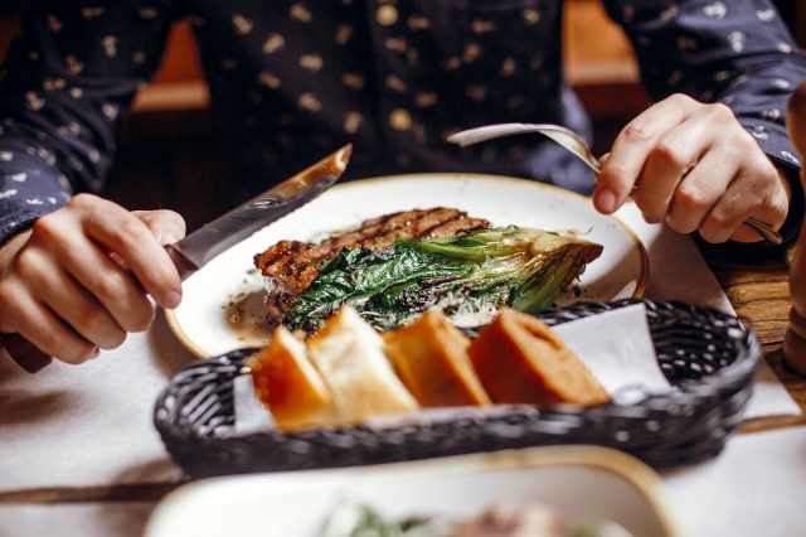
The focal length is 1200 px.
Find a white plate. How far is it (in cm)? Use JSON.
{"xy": [389, 197], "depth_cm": 77.8}
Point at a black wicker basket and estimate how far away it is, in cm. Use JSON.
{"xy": [622, 426], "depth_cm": 50.2}
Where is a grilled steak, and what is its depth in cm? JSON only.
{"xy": [370, 232], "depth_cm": 70.9}
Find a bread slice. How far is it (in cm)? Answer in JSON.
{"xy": [530, 364], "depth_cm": 51.5}
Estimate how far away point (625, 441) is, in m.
0.510
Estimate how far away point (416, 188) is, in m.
0.781
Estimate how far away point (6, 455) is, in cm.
57.6
